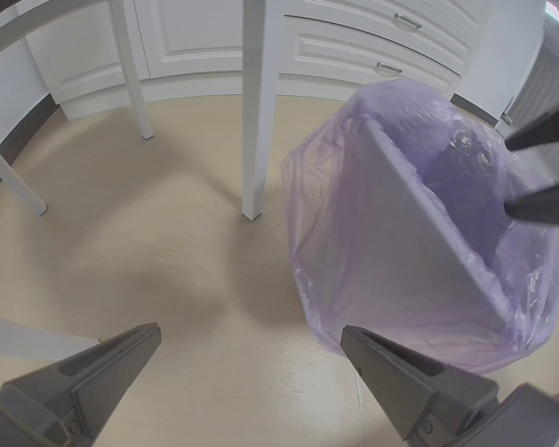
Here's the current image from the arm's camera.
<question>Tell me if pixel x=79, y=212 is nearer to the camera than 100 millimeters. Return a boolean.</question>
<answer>false</answer>
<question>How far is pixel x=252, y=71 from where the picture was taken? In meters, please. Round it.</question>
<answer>~0.15 meters</answer>
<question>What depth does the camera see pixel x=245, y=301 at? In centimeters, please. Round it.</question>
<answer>~27 centimeters</answer>
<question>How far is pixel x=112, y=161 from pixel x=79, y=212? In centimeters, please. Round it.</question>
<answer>~16 centimeters</answer>
